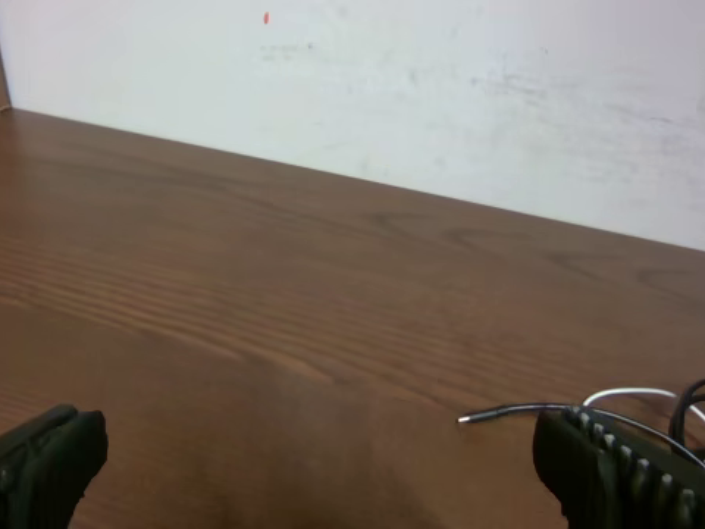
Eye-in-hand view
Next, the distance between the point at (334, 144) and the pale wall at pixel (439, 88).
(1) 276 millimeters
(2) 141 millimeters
(2)
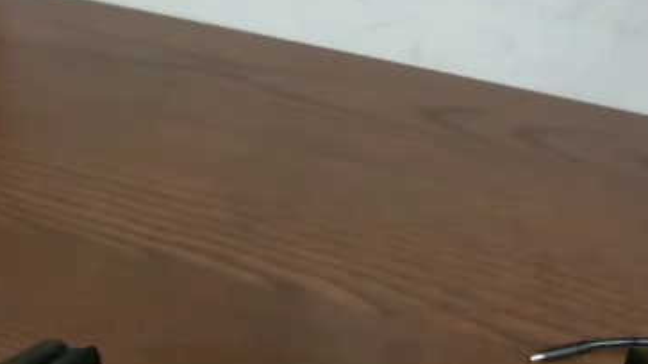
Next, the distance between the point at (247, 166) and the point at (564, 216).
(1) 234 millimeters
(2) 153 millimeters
(1)
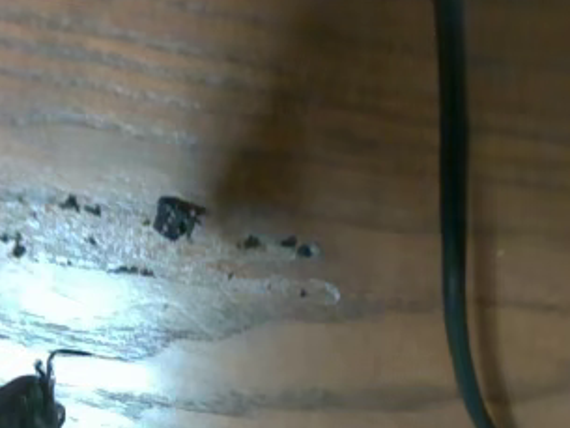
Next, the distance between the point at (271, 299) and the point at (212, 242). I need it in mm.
20 millimeters
